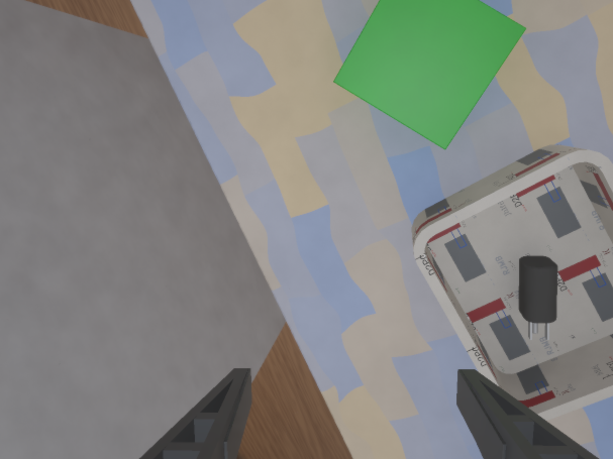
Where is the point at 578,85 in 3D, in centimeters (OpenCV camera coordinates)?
(20.6, -10.9, 37.1)

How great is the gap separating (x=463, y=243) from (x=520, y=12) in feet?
0.60

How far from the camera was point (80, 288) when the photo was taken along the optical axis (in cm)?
67.3

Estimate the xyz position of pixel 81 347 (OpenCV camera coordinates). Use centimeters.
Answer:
(-29.0, 15.2, 63.4)

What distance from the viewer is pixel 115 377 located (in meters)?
0.67

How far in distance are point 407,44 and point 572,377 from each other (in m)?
0.28

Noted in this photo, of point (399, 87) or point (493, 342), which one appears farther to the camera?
point (493, 342)

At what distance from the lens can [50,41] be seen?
83.4cm

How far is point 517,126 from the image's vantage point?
0.39m

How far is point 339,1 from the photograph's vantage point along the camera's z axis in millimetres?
389

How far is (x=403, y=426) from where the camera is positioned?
1.511 feet

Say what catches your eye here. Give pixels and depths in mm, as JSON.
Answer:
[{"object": "charger", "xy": [537, 292], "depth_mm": 374}, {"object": "bin", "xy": [558, 230], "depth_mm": 394}, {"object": "box", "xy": [428, 58], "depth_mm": 338}]

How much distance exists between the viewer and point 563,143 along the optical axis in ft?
1.25

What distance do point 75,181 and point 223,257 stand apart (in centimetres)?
42.5

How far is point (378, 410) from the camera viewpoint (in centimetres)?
46.2

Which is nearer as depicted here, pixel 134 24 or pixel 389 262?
pixel 389 262

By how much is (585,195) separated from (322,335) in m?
0.25

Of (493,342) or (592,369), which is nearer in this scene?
(592,369)
